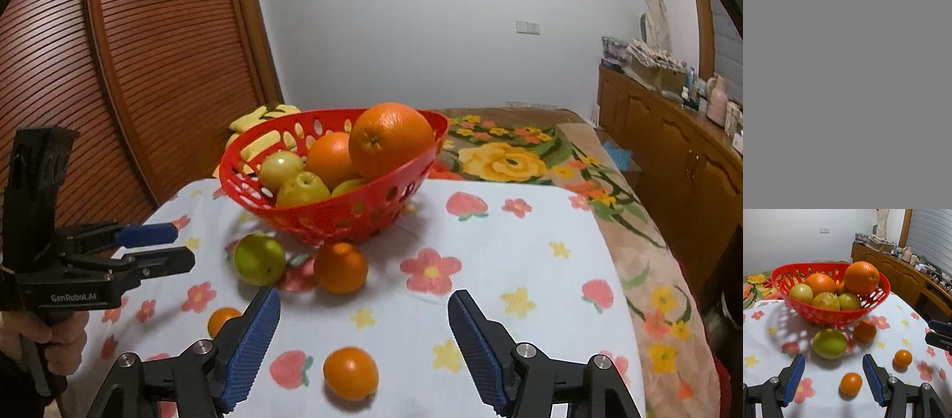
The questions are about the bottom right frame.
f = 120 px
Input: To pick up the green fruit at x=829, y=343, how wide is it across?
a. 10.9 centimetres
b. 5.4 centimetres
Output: b
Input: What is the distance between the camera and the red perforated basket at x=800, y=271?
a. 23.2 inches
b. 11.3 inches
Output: b
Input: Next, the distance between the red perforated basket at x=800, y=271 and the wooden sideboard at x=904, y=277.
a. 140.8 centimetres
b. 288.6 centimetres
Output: a
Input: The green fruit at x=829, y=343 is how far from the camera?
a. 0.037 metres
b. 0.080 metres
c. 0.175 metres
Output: c
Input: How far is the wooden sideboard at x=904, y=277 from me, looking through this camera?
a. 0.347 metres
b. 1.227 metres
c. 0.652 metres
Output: b
